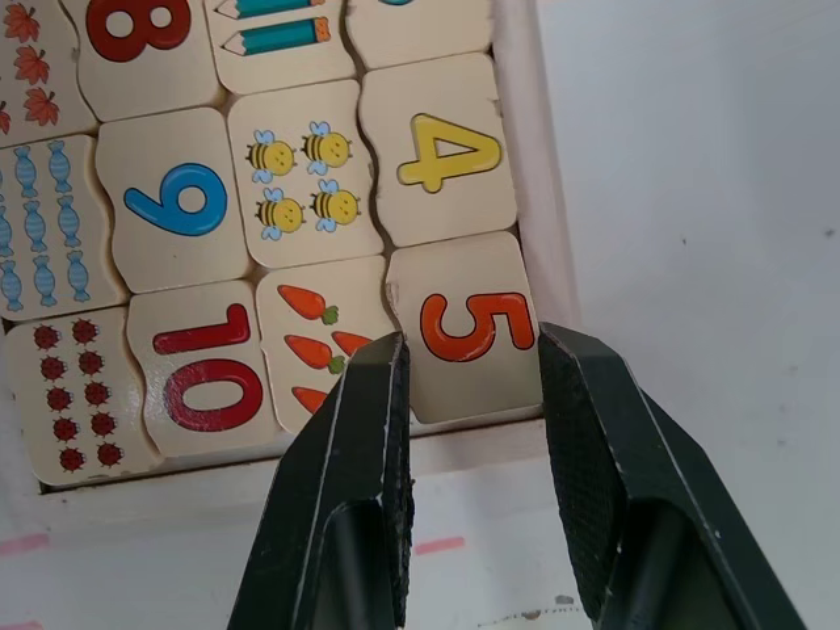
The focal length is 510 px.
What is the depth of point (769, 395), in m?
0.11
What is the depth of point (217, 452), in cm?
11.4
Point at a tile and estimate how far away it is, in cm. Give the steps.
Pixel: (302, 158)
Edges: (292, 90), (317, 261)
Size in the image = √((317 − 292)² + (261 − 90)²) = 173 px
Real size ≈ 3.5 cm
Distance from the camera = focal length × real size ÷ size in the image = 510 × 3.5 ÷ 173 = 10.3 cm
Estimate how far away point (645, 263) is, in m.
0.11
